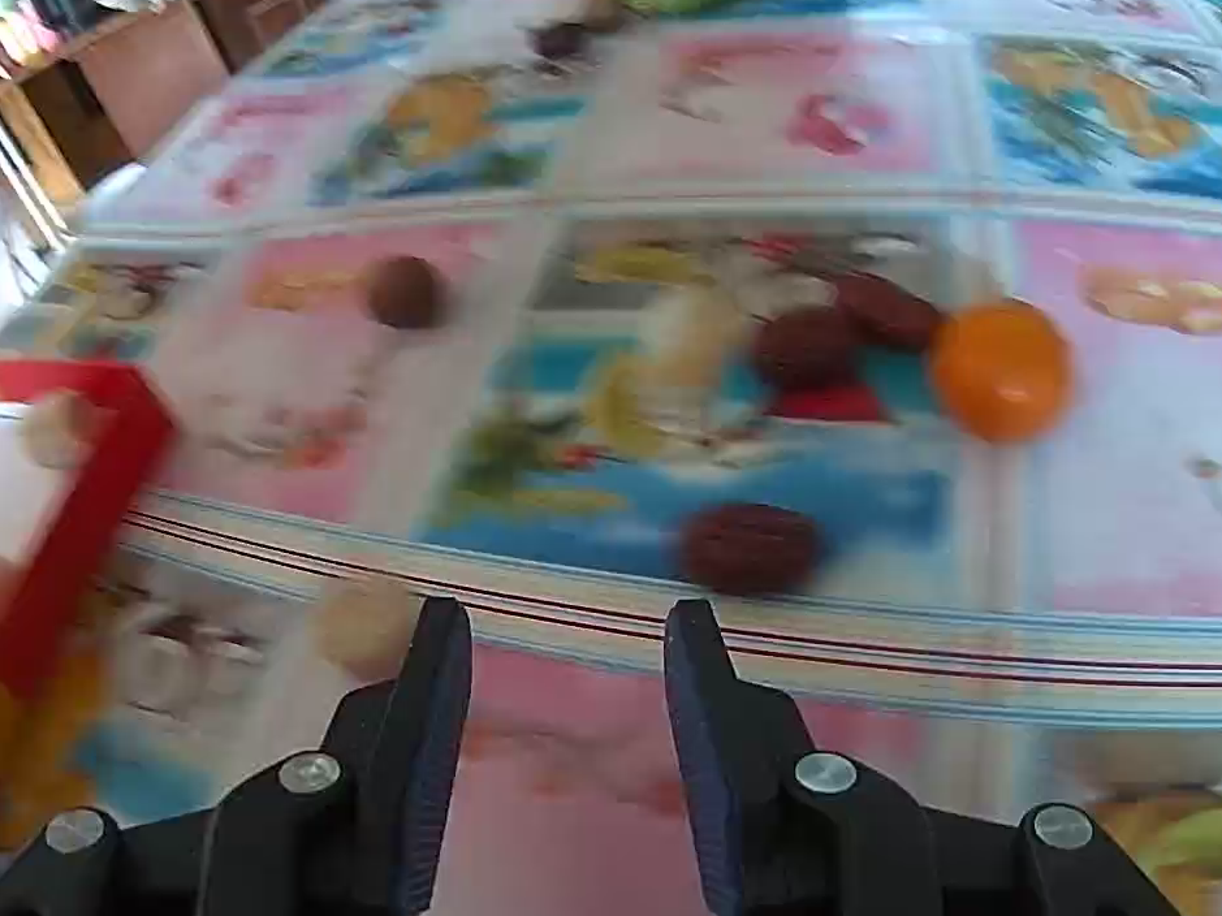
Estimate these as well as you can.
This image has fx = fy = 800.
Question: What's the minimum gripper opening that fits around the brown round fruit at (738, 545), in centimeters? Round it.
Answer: Just about 2 centimeters.

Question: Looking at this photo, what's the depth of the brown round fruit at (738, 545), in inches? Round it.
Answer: Depth: 6 inches.

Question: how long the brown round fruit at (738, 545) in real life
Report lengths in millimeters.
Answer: Maybe 29 millimeters.

